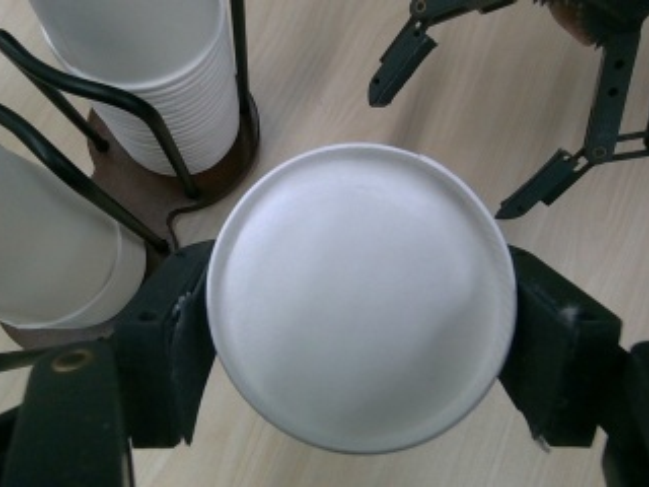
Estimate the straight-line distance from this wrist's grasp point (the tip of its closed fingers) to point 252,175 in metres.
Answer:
0.18

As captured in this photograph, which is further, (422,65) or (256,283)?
(422,65)

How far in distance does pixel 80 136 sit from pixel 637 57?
1.335 feet

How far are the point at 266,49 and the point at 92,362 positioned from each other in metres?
0.28

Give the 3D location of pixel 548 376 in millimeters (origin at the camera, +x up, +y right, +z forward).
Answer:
(-23, 38, 77)

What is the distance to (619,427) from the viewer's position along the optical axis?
0.07 meters

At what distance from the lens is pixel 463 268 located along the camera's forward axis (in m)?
0.09

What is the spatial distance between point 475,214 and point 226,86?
6.68 inches

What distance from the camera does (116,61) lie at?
15.8cm

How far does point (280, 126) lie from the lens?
0.960 feet

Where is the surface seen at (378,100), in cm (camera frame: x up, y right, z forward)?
(7.0, 2.6, 21.7)

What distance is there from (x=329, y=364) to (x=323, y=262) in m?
0.02

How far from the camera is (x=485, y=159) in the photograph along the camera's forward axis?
307mm

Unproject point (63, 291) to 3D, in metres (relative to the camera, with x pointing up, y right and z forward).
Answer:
(-0.020, -0.109, 0.178)

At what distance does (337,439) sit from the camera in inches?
3.18

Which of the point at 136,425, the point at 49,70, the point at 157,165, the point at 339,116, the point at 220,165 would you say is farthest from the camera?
the point at 339,116

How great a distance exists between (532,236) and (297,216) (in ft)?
0.84

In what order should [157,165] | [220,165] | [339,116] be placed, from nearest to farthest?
[157,165] → [220,165] → [339,116]

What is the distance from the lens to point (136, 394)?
0.07 metres

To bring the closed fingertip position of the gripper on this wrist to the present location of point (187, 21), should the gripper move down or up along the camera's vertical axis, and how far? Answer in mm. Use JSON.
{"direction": "up", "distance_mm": 89}

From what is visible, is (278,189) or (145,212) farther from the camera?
(145,212)

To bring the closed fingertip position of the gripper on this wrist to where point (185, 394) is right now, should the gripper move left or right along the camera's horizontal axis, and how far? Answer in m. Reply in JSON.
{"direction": "left", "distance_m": 0.030}

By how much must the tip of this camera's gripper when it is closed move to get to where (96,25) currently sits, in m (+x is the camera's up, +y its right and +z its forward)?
(0.080, -0.082, 0.030)

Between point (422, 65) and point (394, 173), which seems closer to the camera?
point (394, 173)

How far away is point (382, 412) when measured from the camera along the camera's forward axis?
0.268 ft

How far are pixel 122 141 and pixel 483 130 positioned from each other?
236mm

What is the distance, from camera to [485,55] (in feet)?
1.07
